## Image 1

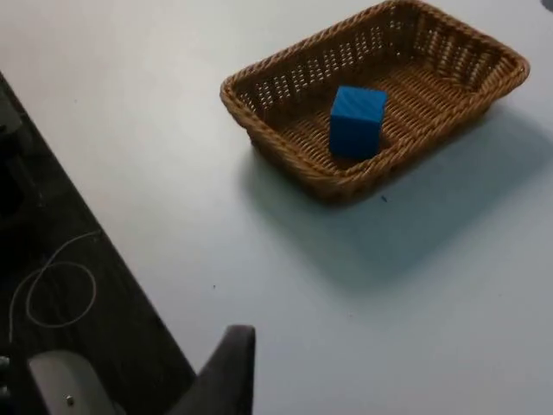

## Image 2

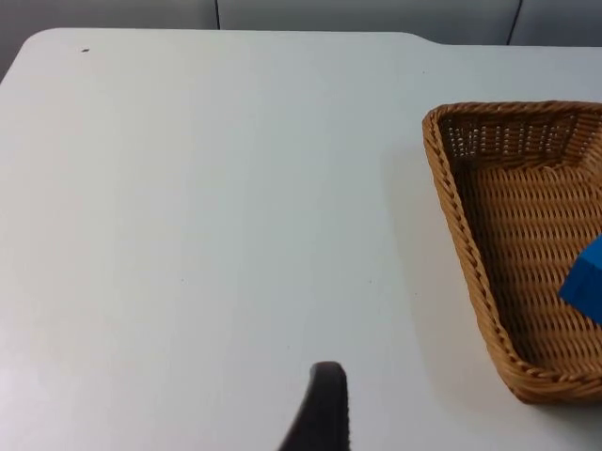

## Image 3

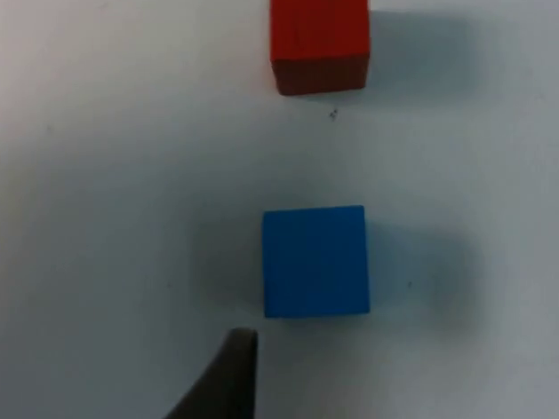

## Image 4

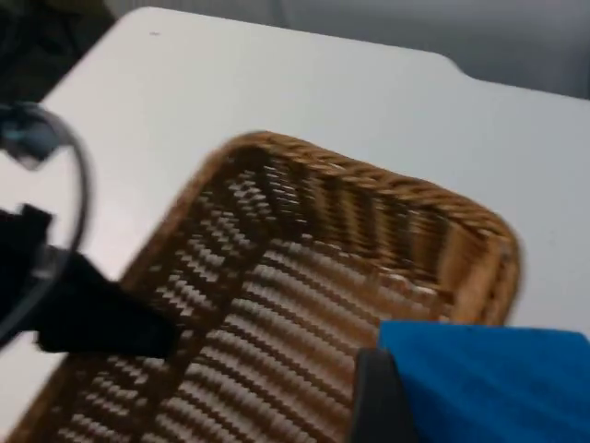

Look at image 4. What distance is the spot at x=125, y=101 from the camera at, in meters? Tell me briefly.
About 0.766 meters from the camera.
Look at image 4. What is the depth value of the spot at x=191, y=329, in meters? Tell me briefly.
The depth is 0.483 meters.
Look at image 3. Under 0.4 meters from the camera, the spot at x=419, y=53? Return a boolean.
true
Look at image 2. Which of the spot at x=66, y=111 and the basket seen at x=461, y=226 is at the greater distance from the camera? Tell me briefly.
The spot at x=66, y=111 sits farther back.
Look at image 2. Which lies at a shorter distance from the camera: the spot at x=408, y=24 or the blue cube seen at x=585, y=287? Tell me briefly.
That would be the blue cube seen at x=585, y=287.
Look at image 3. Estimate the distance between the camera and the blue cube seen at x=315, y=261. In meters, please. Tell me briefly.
It's about 0.249 meters away.
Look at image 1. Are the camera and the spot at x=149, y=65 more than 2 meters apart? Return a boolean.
false
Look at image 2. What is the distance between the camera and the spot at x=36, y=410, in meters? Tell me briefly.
The depth is 0.409 meters.
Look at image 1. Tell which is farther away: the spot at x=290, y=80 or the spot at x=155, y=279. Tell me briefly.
The spot at x=290, y=80 sits farther back.
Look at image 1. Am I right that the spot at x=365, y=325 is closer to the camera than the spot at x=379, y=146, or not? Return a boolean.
true
